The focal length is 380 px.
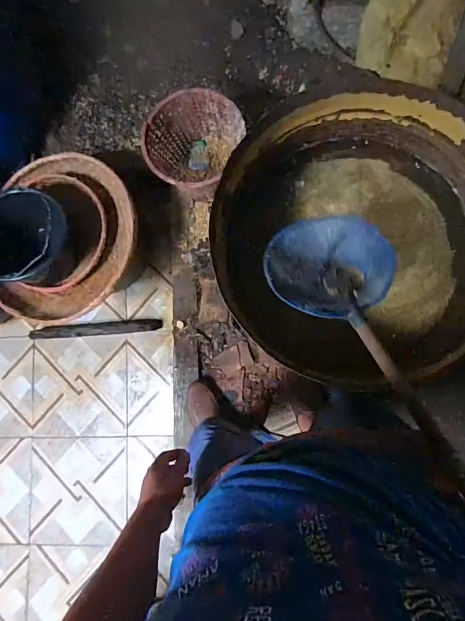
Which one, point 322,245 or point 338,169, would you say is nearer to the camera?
point 322,245

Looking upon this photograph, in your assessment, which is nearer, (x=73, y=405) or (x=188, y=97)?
(x=188, y=97)

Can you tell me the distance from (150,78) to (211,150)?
1.365 feet

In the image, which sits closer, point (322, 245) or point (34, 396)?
point (322, 245)

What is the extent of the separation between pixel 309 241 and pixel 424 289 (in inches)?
15.66

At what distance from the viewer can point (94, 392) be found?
62.81 inches

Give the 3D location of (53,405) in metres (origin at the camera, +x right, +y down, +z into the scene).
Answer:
(-0.722, 0.381, 1.631)

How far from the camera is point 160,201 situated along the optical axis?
4.888ft

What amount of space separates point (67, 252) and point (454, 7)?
152.3 centimetres

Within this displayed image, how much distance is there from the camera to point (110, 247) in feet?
4.361

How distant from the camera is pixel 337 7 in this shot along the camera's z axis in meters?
1.239

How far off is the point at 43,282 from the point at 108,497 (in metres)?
0.849

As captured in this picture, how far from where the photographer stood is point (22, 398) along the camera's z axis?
64.81 inches

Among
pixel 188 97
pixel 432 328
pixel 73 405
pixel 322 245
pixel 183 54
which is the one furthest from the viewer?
pixel 73 405

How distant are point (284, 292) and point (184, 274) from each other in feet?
2.474

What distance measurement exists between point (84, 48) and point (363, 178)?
1.239m

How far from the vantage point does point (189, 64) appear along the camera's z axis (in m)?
1.425

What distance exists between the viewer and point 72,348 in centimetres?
160.2

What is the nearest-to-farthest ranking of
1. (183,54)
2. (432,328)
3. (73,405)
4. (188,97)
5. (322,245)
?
(322,245) < (432,328) < (188,97) < (183,54) < (73,405)

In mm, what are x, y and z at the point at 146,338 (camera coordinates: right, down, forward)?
(-331, 107, 1532)

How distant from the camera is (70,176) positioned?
134.3 centimetres

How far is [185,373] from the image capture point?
1.358m

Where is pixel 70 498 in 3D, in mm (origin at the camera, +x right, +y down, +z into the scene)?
(-626, 732, 1576)
